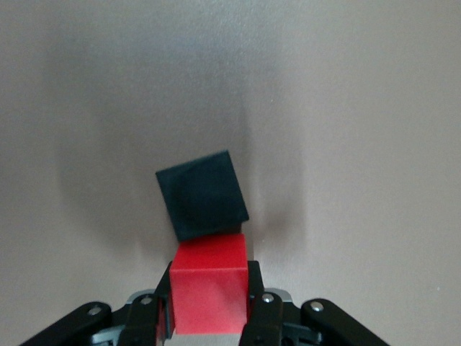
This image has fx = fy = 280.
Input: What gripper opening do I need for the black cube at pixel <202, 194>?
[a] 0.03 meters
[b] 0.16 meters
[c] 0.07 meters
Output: a
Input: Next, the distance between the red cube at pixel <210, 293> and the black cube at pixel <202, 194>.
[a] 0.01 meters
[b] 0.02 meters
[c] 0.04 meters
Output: c
